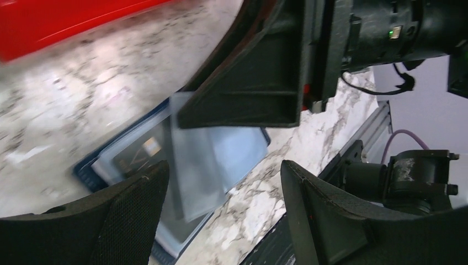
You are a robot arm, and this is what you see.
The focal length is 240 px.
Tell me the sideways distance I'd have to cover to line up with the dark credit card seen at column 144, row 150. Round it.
2 in to the left
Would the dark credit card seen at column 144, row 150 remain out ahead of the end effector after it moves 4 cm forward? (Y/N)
N
